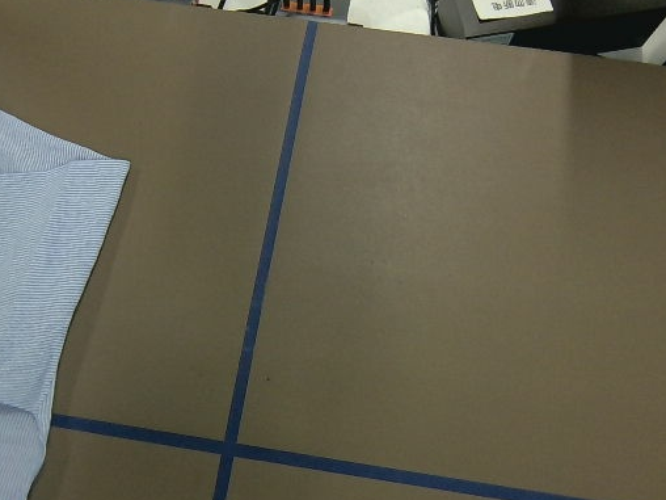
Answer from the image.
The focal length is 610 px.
How far apart are the surface at x=644, y=268 and the surface at x=349, y=357 in real space, point to point?
approximately 26.0 centimetres

Camera distance of the surface at x=408, y=219?
approximately 52.7 centimetres

Quick check: how far is the surface at x=408, y=219 from the surface at x=468, y=400?
approximately 15.8 centimetres

How far is the surface at x=371, y=36 from the surface at x=192, y=467?
approximately 41.8 centimetres

Range to the surface at x=371, y=36?
approximately 58.5 centimetres

Depth reading at the surface at x=349, y=357?
approximately 48.7 centimetres

